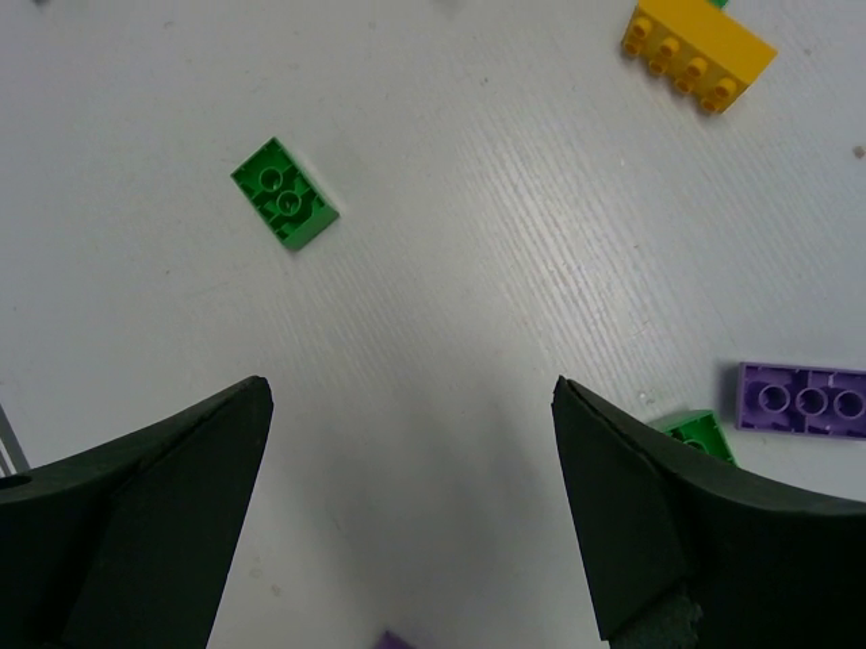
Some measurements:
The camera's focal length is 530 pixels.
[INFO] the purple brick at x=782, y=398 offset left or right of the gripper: right: 6.5 in
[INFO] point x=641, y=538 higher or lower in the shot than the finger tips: lower
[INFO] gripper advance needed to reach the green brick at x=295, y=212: 5.4 in
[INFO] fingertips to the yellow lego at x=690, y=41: 8.3 in
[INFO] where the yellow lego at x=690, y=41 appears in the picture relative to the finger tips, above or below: above
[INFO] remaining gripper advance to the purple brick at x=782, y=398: 1.9 in
